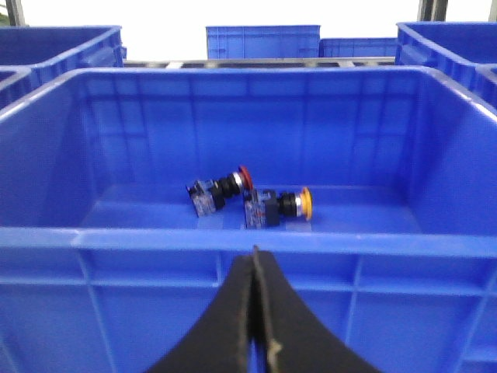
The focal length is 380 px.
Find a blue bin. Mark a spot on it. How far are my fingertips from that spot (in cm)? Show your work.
Where the fingertips would meet: at (256, 282), depth: about 11.7 cm
Blue bin: at (237, 42), depth: about 145.3 cm
Forward = object depth - fingertip depth = 145.3 - 11.7 = 133.6 cm
Right of the fingertips: about -3.7 cm
Down from the fingertips: about -54.4 cm
Distance = sqrt(forward^2 + right^2 + down^2) = sqrt(133.6^2 + (-3.7)^2 + (-54.4)^2) = 144.3 cm
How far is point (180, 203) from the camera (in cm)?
50.0
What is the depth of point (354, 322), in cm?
21.2
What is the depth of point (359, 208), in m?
0.483
